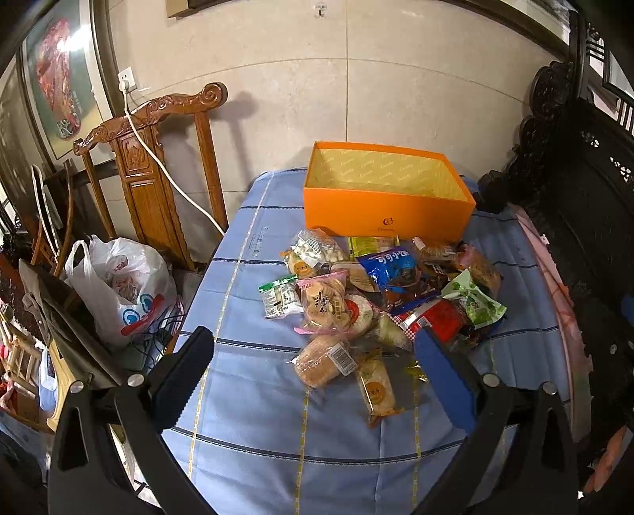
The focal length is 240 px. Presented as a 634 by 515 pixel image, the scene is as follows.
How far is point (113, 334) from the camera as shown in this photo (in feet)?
1.555

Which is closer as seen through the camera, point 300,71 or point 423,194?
point 300,71

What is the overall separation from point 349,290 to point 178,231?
1.822 feet

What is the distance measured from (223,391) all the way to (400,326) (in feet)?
0.885

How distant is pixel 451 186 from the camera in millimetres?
475

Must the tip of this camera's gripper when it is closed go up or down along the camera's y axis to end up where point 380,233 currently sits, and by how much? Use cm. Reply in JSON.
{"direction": "up", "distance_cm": 9.0}

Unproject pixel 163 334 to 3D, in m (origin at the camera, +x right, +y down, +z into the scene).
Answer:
(-0.434, 0.211, 0.586)

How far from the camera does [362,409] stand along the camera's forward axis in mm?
283

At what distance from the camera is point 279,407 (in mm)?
290

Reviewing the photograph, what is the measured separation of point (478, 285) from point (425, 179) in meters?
0.344

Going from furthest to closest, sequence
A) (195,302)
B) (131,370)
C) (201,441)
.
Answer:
(131,370)
(195,302)
(201,441)

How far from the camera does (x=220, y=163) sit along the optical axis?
2.195 feet

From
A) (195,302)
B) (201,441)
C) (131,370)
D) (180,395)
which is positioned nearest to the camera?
(180,395)

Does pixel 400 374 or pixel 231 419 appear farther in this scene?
pixel 400 374

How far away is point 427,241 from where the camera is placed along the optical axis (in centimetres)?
42.4

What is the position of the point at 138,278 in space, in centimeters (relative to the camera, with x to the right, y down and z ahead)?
(-49.5, 4.9, 55.8)

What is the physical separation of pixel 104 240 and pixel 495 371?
1.235 m

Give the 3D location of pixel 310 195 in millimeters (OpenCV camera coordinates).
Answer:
(-5, -115, 417)

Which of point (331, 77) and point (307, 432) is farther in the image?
point (331, 77)

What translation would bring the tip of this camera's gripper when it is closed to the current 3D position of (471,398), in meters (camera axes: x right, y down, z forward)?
(0.052, 0.010, -0.072)

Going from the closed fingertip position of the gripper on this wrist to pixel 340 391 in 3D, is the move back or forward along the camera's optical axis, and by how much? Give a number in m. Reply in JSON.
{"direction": "forward", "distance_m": 0.171}

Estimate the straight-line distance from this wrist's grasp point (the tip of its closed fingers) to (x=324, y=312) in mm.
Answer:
211

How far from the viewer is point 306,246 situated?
406 millimetres

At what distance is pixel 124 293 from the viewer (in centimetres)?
53.1

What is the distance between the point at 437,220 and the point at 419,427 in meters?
0.362

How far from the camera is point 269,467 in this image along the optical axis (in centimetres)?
23.2
